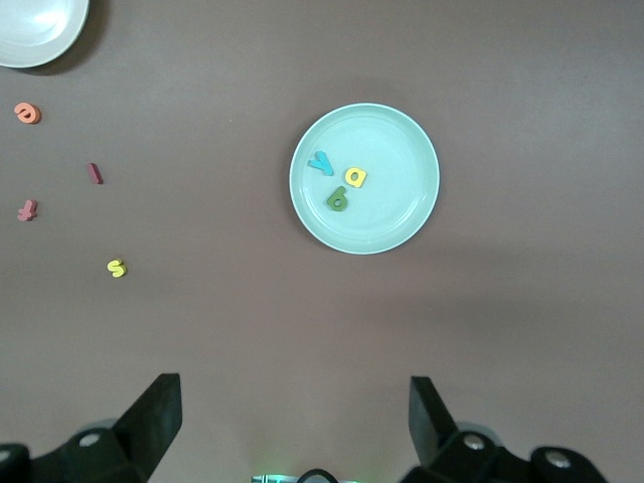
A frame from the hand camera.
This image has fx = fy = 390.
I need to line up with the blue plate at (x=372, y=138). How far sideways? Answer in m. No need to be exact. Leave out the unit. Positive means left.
-0.08
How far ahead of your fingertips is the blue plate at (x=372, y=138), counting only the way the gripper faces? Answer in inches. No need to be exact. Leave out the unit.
15
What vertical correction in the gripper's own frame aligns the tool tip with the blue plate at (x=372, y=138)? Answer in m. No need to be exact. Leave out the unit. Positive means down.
-0.16
